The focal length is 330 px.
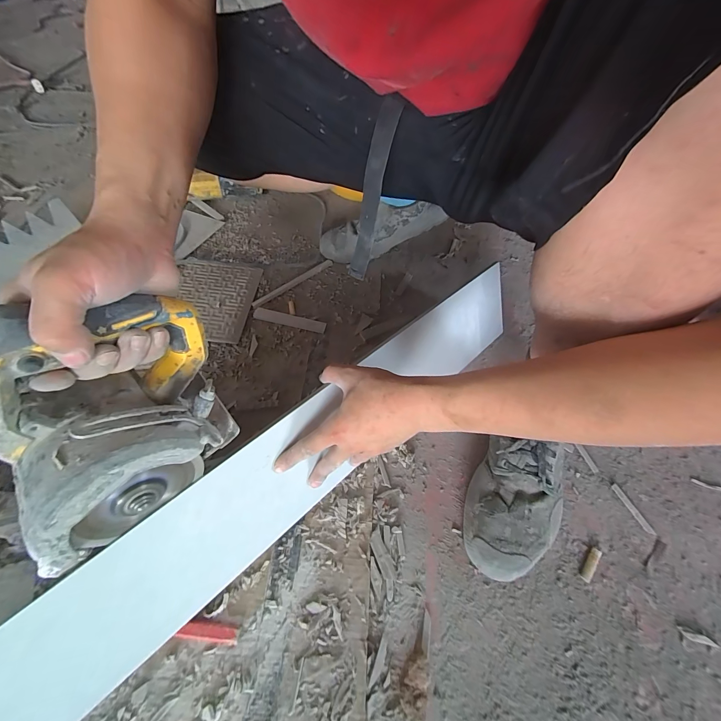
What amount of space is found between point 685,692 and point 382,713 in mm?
298

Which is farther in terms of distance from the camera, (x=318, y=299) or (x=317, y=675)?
(x=318, y=299)

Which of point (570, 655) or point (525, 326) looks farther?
point (525, 326)

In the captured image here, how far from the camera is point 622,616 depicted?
1.159ft

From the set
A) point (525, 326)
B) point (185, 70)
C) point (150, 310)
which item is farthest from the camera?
point (525, 326)

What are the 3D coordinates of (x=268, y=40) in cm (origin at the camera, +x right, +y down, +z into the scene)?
(-9.6, -33.6, 34.2)

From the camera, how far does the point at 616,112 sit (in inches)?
5.29

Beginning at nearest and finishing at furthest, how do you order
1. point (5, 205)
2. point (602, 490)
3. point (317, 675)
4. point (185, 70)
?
point (185, 70), point (317, 675), point (602, 490), point (5, 205)

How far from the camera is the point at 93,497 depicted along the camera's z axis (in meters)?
0.214

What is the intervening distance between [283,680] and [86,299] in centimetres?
38.2

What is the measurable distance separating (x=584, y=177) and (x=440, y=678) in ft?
1.441

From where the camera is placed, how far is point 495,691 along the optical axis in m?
0.321

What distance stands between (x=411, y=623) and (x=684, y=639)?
0.936 ft

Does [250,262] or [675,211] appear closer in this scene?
[675,211]

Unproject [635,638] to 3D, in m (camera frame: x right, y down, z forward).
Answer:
(0.288, 0.290, 0.343)

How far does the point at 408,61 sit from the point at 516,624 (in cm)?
49.0

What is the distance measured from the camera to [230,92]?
14.39 inches

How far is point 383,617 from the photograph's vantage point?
349 millimetres

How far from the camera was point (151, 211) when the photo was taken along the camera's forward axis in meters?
0.240

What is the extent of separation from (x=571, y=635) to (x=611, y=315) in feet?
1.139

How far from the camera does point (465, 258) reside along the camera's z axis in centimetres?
68.3

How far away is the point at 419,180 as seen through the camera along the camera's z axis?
42.8cm

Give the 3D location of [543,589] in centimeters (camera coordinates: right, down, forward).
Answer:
(20.3, 25.4, 36.5)
